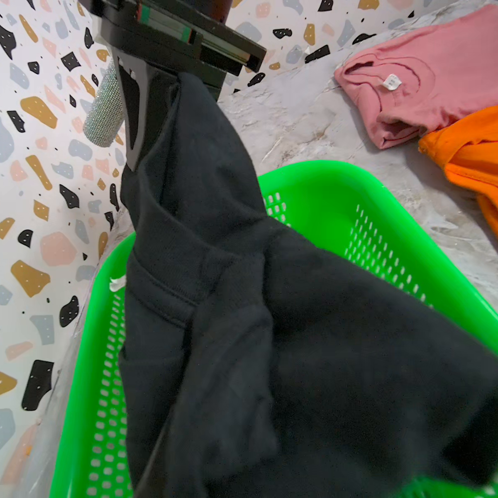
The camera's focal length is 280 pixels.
Operator: Is the green perforated plastic basket at 324,198 positioned less than 5 inches from the arm's fingertips? (Y/N)
Robot: N
